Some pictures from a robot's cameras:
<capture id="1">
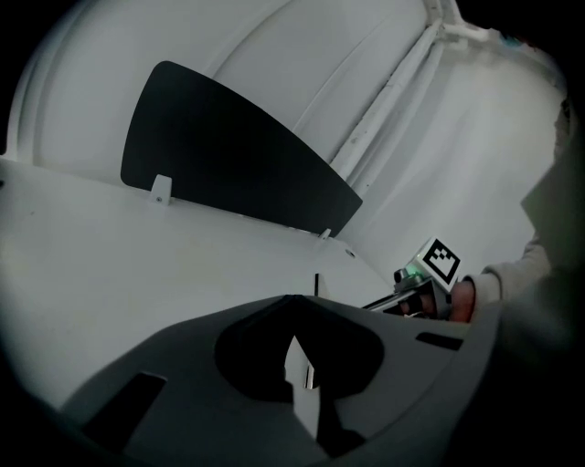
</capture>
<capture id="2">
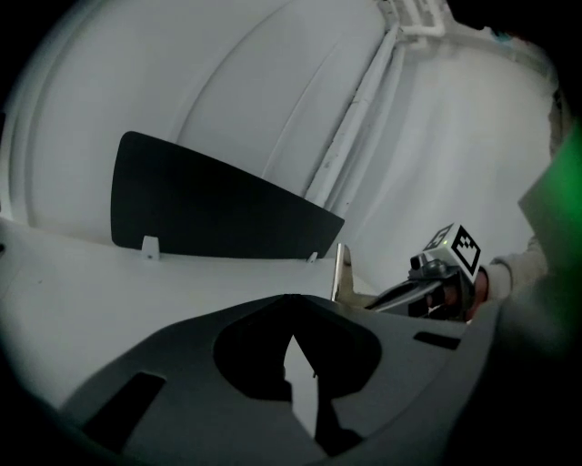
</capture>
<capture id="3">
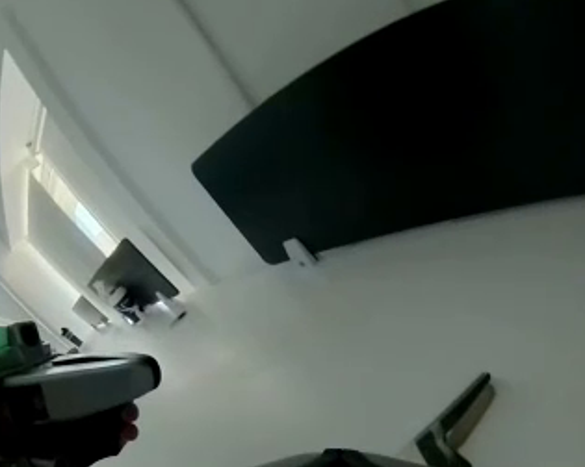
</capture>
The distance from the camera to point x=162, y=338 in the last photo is 0.680 meters.
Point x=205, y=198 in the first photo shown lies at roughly 0.284 meters from the camera.
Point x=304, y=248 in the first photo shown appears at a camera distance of 0.460 meters.
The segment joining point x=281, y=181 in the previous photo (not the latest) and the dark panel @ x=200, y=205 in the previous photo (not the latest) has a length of 0.314 meters.
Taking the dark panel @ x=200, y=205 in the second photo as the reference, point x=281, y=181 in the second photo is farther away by 0.240 meters.
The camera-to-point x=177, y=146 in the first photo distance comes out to 0.187 meters.
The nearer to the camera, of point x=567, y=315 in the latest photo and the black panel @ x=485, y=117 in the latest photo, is point x=567, y=315 in the latest photo.
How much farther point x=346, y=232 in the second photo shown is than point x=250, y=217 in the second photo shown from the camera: 0.570 meters.
